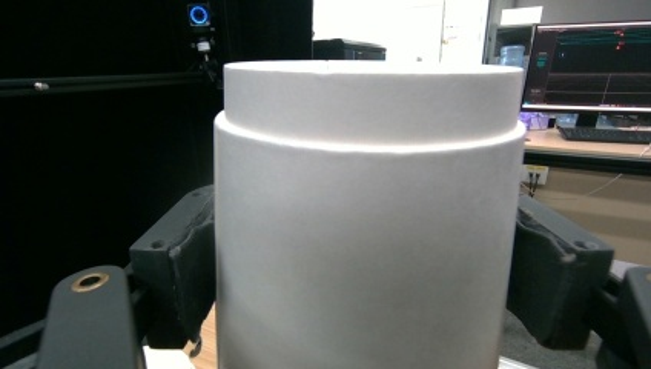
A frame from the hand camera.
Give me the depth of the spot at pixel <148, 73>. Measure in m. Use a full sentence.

The camera's distance to the spot at pixel <148, 73> comes out to 1.075 m.

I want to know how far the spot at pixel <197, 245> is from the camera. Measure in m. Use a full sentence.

Along the camera's viewing axis, the spot at pixel <197, 245> is 0.074 m out.

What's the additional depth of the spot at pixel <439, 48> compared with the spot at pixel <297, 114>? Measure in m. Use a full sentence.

Relative to the spot at pixel <297, 114>, the spot at pixel <439, 48> is further back by 4.322 m.

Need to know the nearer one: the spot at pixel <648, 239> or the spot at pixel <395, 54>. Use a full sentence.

Measured from the camera, the closer of the spot at pixel <648, 239> and the spot at pixel <395, 54> is the spot at pixel <648, 239>.

